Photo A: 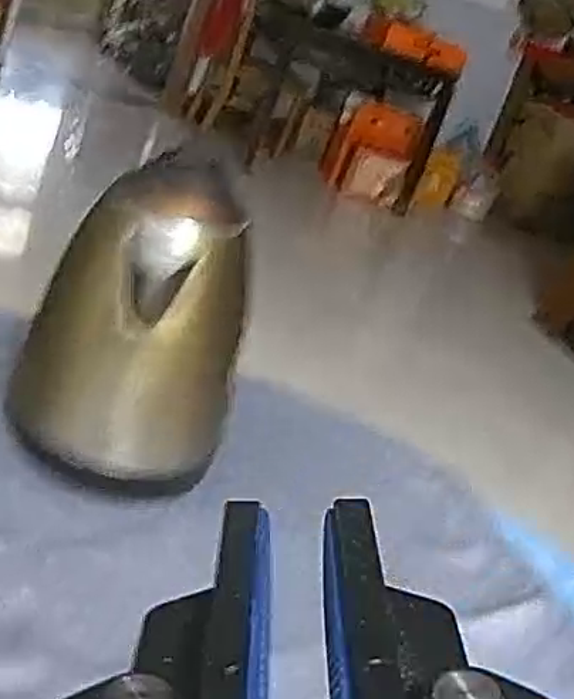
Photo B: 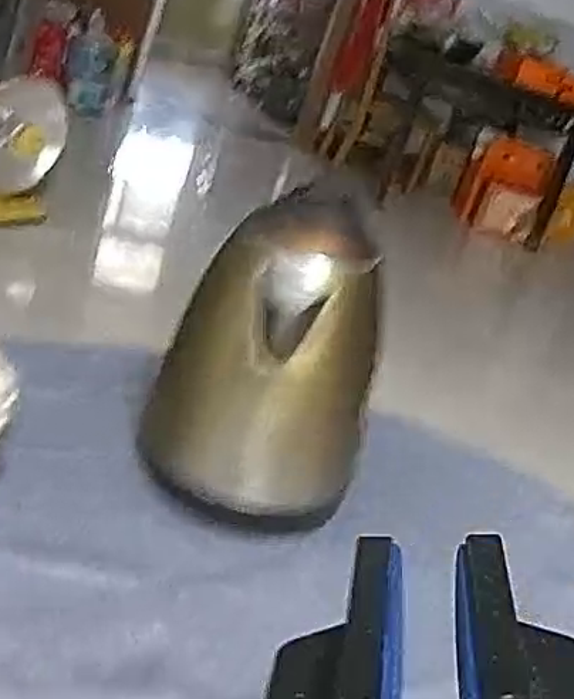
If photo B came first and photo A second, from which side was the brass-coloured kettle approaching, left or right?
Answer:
Right
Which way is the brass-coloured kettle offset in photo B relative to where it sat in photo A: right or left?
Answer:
Right
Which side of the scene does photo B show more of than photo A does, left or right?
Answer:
Left
